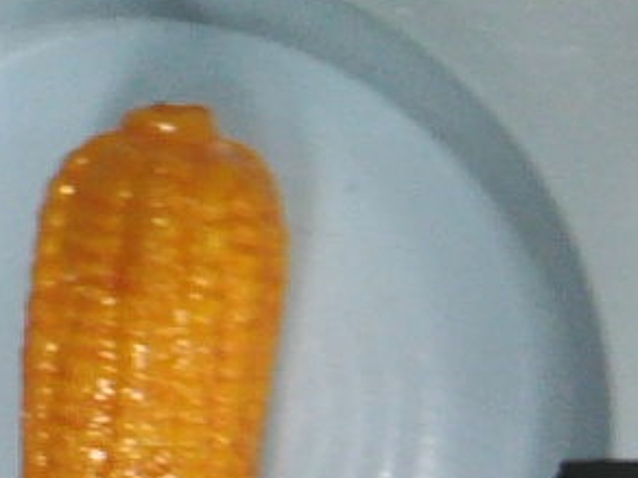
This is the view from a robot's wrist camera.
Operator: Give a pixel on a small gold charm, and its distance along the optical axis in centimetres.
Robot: The camera can't see the small gold charm from here.
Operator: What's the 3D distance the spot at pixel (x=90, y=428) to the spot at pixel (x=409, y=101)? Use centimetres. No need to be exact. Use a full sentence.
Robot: In the real scene, the spot at pixel (x=90, y=428) and the spot at pixel (x=409, y=101) are separated by 9 cm, point to point.
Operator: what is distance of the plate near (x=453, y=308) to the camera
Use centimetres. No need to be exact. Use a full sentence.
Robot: From where the picture was taken, the plate near (x=453, y=308) is about 21 cm away.
